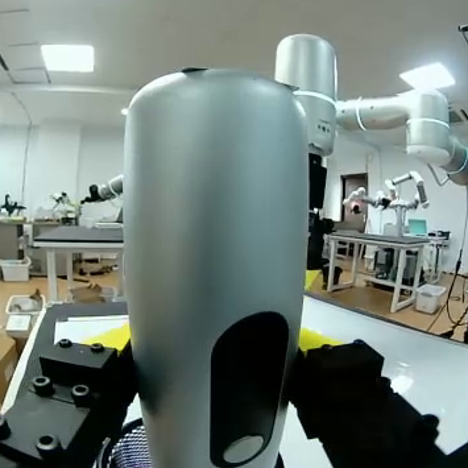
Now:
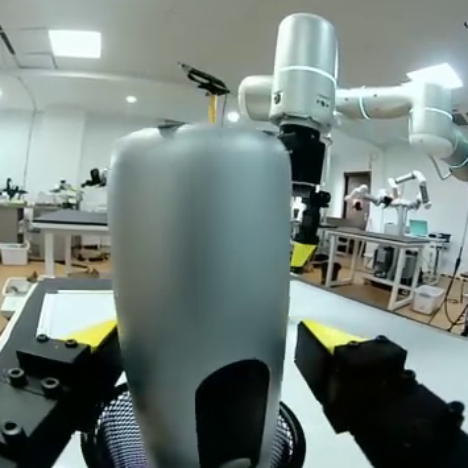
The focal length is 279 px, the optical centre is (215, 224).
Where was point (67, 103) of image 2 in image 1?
[62, 117]
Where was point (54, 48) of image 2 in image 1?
[47, 62]
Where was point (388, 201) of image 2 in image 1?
[386, 202]
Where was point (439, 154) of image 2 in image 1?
[437, 163]
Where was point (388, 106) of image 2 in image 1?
[384, 117]
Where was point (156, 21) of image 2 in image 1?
[148, 33]
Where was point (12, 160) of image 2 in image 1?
[9, 175]
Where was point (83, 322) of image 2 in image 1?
hidden
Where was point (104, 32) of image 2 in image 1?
[97, 45]
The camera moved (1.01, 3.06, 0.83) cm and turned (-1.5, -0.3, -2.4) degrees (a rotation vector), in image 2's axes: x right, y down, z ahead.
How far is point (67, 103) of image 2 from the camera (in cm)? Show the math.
In image 1: (62, 117)
Lens distortion: too large to triangulate
Depth by eye ≈ 400.9 cm
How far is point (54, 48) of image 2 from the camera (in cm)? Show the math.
In image 1: (47, 62)
Lens distortion: too large to triangulate
Depth by eye ≈ 230.2 cm
